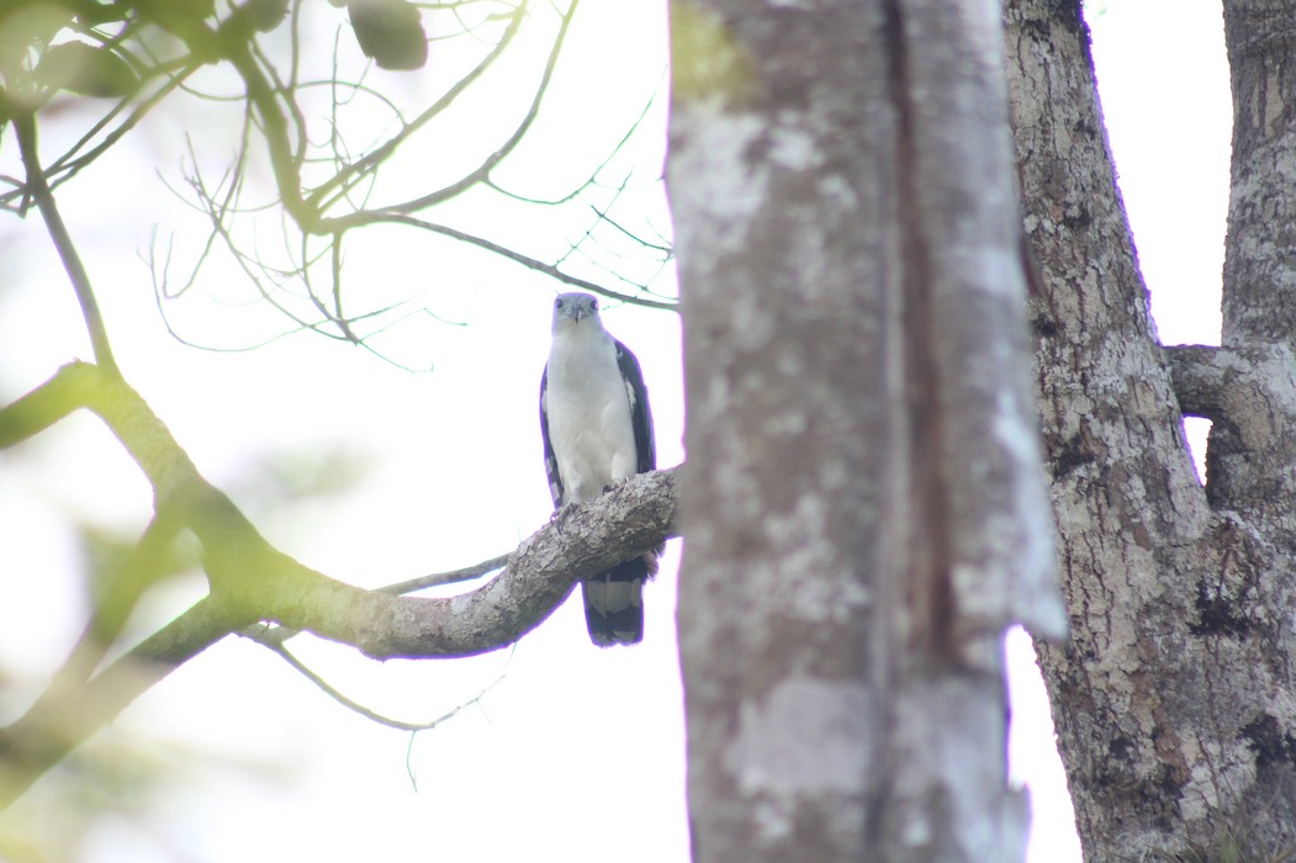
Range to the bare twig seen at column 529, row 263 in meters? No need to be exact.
3.0
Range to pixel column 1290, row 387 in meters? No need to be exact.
3.1
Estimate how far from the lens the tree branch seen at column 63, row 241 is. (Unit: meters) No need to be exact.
2.7
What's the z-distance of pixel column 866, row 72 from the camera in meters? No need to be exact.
2.1
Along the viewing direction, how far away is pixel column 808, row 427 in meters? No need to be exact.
2.0
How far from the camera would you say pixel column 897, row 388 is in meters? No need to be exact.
2.0
